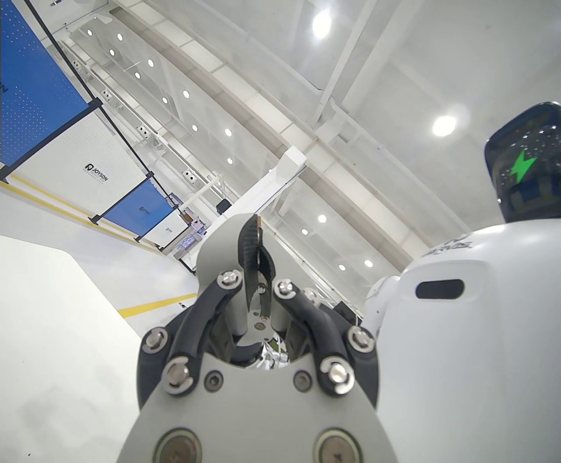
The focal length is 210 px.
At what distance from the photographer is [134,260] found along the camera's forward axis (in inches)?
126.06

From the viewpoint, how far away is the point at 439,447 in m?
0.14

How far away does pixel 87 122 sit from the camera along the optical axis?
6.521ft

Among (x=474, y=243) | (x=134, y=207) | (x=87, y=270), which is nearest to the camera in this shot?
(x=474, y=243)

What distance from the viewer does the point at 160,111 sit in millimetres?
6949

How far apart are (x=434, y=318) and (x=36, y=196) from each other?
3.14 m

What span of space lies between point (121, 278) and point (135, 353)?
2.29 m

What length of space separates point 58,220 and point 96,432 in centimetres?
265.4

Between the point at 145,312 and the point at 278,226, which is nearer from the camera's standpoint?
the point at 145,312

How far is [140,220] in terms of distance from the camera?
3930 millimetres

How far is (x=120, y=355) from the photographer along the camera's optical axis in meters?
0.47

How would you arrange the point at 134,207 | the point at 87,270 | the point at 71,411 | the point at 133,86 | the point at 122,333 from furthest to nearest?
the point at 133,86, the point at 134,207, the point at 87,270, the point at 122,333, the point at 71,411

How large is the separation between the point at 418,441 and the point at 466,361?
79 mm

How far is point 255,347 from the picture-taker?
233 mm

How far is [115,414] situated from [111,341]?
0.616 ft

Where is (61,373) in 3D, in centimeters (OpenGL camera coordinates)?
(-34.0, -23.3, -31.6)

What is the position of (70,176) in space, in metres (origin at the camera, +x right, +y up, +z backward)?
(-2.215, 0.661, -2.260)

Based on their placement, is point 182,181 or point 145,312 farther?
point 182,181

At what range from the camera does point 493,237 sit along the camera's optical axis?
0.21m

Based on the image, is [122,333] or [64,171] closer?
[122,333]

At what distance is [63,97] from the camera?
1.65 m

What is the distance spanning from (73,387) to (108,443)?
4.19 inches

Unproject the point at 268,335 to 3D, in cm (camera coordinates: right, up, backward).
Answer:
(0.4, -11.0, -22.6)
